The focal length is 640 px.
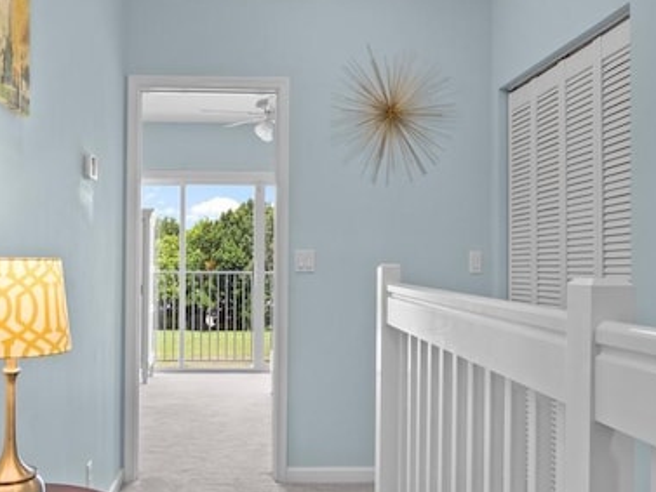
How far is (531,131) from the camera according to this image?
3250 millimetres

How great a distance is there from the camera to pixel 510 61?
3.38m

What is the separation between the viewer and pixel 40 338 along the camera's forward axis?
1.09m

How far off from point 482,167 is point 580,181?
0.84m

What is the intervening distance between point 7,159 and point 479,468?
1.32 m

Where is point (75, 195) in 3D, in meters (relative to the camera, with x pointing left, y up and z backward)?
(0.92, 0.18, -2.25)

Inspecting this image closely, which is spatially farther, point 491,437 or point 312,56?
point 312,56

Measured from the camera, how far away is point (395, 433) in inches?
82.1

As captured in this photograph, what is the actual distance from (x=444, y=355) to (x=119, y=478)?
7.16 feet

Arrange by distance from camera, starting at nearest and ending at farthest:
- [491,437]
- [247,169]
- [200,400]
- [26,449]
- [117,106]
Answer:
1. [491,437]
2. [26,449]
3. [117,106]
4. [200,400]
5. [247,169]

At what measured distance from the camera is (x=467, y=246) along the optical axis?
3.58 m

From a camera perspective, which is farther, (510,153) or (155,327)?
(155,327)

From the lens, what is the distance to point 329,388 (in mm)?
3449

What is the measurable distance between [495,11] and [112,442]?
2961 mm

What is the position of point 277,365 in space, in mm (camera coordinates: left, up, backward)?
(272, -630, -3376)

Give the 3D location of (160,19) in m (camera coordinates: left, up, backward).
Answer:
(0.89, 1.20, -3.33)

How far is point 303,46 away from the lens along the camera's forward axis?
3432 mm

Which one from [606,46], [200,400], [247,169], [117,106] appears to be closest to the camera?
[606,46]

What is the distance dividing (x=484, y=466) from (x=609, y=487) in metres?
0.42

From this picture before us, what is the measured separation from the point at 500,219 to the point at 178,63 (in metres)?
1.89

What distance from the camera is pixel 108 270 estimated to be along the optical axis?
9.51ft

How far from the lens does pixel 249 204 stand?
22.5 feet

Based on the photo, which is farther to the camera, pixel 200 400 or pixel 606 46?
pixel 200 400
